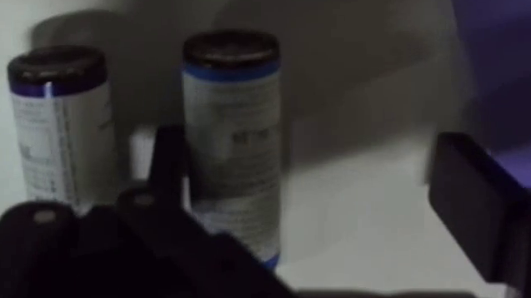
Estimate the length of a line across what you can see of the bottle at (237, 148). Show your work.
True size ≈ 2.2 cm
Endpoints: (189, 150), (281, 148)
Size in pixels = √((281 - 189)² + (150 - 148)²) = 92 px
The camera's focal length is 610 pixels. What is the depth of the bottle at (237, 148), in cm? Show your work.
Distance = focal length × true size / size in pixels = 610 × 2.2 / 92 = 14.6 cm
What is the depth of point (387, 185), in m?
0.175
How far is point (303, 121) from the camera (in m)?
0.168
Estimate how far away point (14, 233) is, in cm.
10.8
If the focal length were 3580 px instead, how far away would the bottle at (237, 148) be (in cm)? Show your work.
Distance = focal length × true size / size in pixels = 3580 × 2.2 / 92 = 85.6 cm
